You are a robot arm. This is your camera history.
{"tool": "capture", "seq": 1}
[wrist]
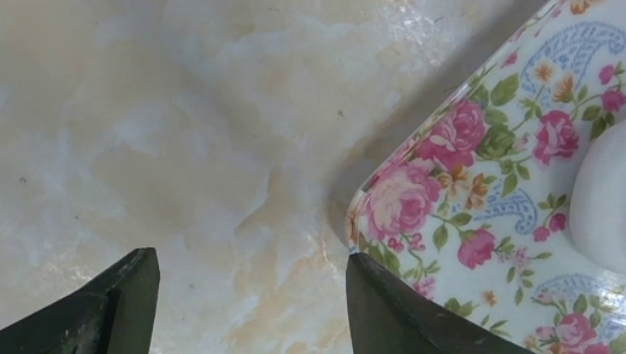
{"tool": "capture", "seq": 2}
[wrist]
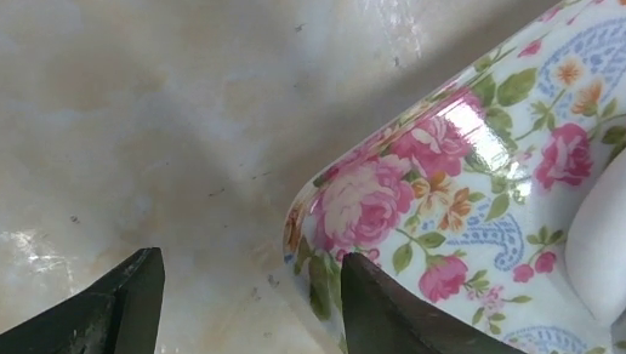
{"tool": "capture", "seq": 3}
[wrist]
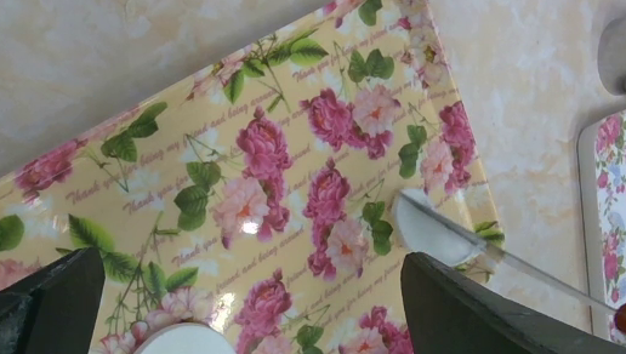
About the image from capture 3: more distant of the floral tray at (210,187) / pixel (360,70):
pixel (360,70)
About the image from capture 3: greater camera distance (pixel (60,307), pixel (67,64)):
pixel (67,64)
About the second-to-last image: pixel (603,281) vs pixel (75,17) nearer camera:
pixel (75,17)
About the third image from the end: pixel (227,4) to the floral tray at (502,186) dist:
0.122 m
